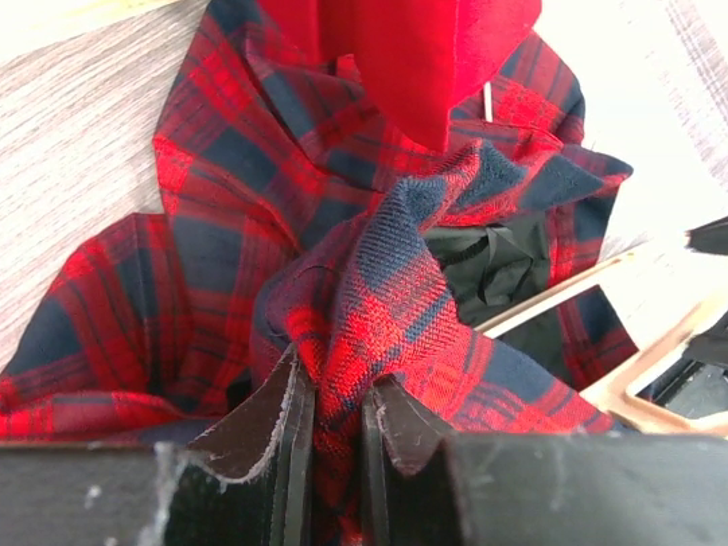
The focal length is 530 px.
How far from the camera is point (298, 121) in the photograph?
1.153 ft

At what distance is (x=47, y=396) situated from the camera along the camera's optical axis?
0.931ft

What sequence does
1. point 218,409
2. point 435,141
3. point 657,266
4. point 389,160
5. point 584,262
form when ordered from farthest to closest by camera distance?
point 657,266 > point 584,262 > point 389,160 > point 218,409 > point 435,141

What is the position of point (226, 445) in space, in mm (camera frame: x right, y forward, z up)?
(-20, 76, -25)

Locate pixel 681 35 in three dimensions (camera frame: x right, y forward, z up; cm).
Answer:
(26.6, 45.5, 19.9)

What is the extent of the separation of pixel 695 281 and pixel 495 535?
485 mm

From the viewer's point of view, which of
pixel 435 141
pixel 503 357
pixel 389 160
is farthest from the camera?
pixel 389 160

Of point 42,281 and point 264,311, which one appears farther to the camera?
point 42,281

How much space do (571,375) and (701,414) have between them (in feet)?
0.489

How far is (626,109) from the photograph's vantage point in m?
0.435

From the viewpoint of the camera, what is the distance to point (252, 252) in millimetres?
324

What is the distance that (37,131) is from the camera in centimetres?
32.7

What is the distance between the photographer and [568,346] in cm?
37.7

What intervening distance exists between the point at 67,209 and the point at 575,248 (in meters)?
0.342

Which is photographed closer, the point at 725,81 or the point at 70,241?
the point at 70,241

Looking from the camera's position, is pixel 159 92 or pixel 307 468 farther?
pixel 159 92

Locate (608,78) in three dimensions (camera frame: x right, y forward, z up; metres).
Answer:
(0.197, 0.434, 0.156)

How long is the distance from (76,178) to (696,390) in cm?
48.7

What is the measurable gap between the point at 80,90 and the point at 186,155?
8.5 centimetres

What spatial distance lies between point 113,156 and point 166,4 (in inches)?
4.28

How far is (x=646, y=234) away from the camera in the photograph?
0.430m

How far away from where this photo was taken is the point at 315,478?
0.375 feet

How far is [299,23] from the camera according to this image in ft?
0.875
